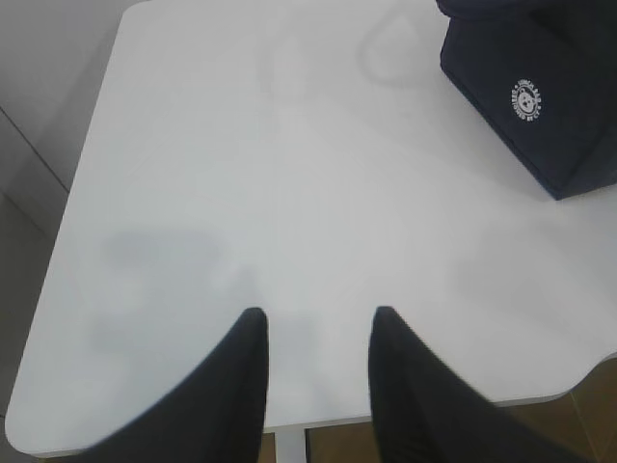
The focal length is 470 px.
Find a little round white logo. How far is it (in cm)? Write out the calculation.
Position in the image: (526, 100)
Edges: (526, 79), (526, 121)
Apparent size = 121 - 79 = 42 px
Actual size: about 3.5 cm
Depth = focal length * actual size / apparent size = 470 * 3.5 / 42 = 39.2 cm
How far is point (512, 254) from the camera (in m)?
0.39
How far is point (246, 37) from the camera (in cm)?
62.8
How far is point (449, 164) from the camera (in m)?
0.45
